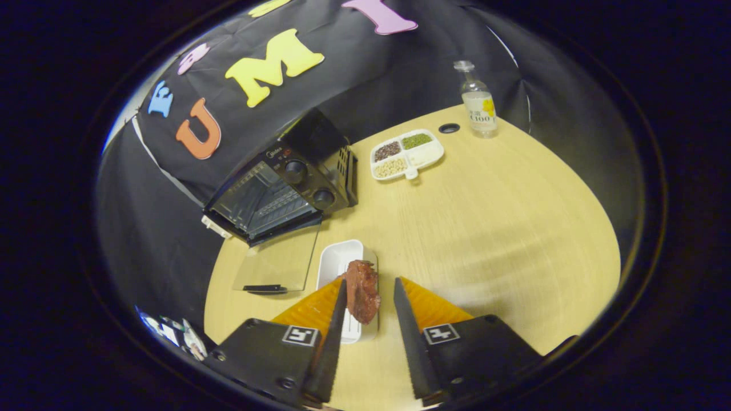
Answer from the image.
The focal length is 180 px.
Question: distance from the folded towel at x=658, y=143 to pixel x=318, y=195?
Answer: There isn't a folded towel in this view.

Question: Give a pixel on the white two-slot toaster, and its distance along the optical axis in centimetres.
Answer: The camera can't see the white two-slot toaster from here.

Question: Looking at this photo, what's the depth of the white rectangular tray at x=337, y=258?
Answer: 26.5 cm

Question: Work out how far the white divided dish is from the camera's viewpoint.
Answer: 35.0 cm

